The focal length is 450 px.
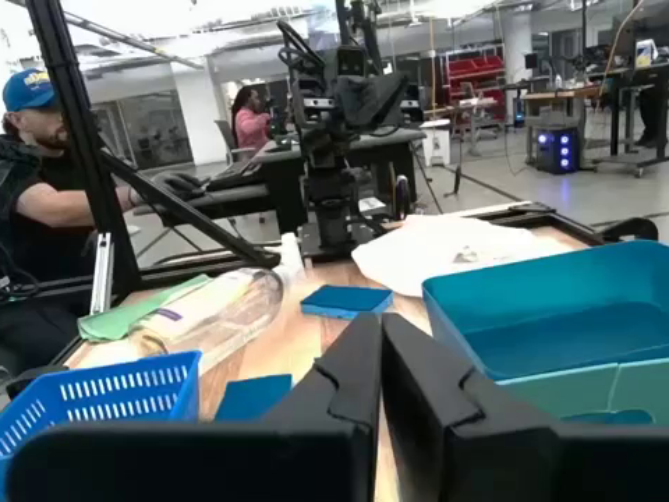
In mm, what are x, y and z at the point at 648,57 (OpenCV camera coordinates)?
(2967, -1821, 4241)

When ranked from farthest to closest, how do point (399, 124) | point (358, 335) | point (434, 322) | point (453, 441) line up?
point (399, 124) > point (434, 322) > point (358, 335) > point (453, 441)

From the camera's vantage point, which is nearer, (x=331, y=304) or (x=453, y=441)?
(x=453, y=441)

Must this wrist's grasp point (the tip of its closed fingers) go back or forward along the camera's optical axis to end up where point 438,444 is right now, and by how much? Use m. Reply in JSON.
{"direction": "back", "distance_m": 0.046}

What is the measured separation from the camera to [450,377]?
72 mm

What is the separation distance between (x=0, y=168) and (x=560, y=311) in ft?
3.255

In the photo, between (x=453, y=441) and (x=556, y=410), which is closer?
(x=453, y=441)

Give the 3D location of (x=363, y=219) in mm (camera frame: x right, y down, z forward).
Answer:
(51, -56, 810)

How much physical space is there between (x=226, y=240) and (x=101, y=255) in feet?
0.655

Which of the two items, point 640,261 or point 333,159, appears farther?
point 333,159

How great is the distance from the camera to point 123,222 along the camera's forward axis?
76.5 centimetres

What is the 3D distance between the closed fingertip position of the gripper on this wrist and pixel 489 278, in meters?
0.394

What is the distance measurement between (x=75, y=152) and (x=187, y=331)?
0.428 metres

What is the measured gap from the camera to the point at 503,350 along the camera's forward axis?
1.459 ft

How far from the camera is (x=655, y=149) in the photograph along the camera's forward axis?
15.369 feet

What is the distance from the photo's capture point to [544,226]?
783 mm

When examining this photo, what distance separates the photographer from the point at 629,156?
4.760 meters

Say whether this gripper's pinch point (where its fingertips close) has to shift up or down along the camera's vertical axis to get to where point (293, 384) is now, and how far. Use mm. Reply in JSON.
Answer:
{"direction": "down", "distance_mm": 112}

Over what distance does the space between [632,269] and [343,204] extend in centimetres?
42.3

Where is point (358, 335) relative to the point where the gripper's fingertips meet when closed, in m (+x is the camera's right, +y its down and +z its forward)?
(-0.006, -0.002, -0.019)

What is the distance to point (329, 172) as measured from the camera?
2.361 ft

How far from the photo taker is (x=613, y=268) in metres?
0.481

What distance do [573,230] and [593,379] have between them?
0.573m

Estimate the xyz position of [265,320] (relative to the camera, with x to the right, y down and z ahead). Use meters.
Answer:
(-0.084, 0.084, 0.554)

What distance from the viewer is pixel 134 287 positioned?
786 mm

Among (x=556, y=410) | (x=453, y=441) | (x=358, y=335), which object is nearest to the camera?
(x=453, y=441)

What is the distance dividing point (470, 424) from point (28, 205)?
1050 millimetres
